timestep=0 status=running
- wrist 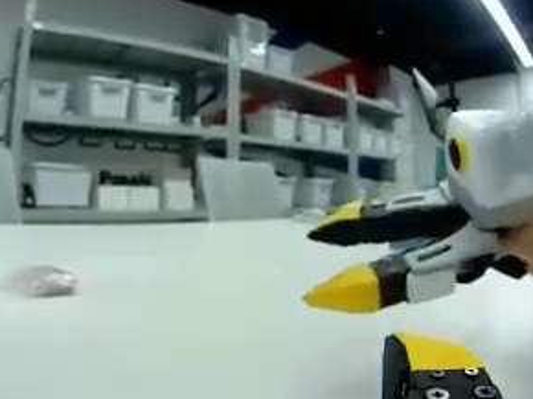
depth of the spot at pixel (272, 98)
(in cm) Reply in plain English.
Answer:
I'd say 392 cm.
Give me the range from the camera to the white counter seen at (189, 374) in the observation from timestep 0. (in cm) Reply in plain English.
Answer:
Around 25 cm.
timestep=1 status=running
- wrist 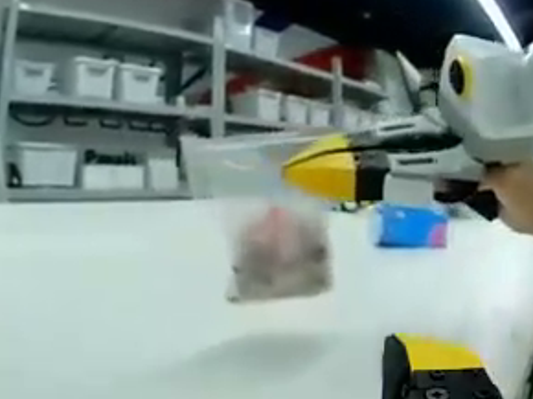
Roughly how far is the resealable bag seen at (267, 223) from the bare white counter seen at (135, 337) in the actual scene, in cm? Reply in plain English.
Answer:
Roughly 13 cm in a straight line.
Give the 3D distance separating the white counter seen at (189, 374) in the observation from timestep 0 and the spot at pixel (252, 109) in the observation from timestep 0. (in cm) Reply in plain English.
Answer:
Approximately 379 cm.
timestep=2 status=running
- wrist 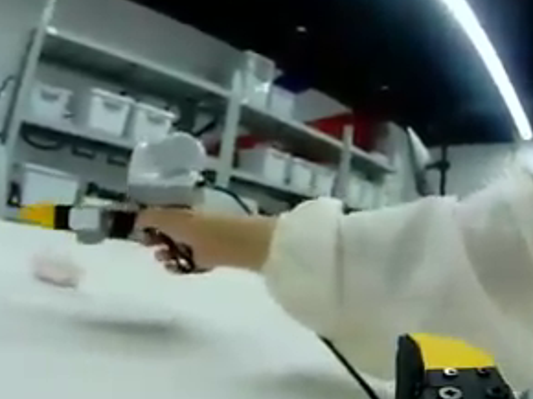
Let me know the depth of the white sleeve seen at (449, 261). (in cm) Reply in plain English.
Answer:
Somewhere near 28 cm.
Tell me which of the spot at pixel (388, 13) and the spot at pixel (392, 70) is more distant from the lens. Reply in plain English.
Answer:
The spot at pixel (392, 70) is further.
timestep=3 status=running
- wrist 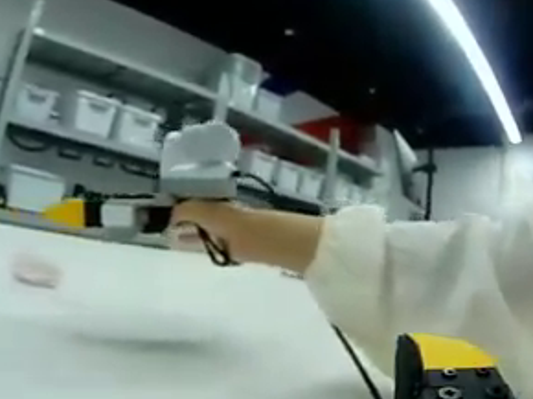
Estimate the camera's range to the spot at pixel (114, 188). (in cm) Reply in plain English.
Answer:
Approximately 322 cm.
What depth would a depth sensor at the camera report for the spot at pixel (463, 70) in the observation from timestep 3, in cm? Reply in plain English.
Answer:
Its depth is about 394 cm.
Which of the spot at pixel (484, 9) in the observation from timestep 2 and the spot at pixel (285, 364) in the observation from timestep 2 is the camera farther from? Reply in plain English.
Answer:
Probably the spot at pixel (484, 9) in the observation from timestep 2.
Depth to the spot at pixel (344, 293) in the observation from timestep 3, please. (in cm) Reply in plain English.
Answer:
About 33 cm from the camera.
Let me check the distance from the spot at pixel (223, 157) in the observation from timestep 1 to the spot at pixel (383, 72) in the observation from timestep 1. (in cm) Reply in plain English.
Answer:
It's about 538 cm.
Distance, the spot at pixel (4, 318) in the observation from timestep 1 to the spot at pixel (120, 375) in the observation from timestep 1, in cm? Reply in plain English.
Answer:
Looks like 12 cm.
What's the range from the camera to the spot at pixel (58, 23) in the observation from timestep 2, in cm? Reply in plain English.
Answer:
That's 269 cm.
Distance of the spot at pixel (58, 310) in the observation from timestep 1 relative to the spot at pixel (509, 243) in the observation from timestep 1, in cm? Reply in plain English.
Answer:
That's roughly 77 cm.
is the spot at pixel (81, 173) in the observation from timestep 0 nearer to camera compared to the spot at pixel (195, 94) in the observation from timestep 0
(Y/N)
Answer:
Y.
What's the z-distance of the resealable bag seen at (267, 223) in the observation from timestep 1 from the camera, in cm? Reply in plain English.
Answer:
Close to 27 cm.
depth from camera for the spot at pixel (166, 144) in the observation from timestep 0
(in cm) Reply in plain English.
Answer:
Somewhere near 333 cm.
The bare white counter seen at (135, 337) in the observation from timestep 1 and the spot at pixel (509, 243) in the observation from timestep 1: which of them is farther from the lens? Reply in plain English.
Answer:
The spot at pixel (509, 243) in the observation from timestep 1, I'd say.
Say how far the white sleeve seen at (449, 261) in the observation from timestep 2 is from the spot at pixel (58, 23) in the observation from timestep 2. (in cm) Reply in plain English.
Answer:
Looks like 341 cm.
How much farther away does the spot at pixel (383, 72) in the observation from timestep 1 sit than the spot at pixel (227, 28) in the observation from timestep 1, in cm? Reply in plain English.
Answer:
That's about 194 cm.
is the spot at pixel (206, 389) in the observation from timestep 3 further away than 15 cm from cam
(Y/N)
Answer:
Y.
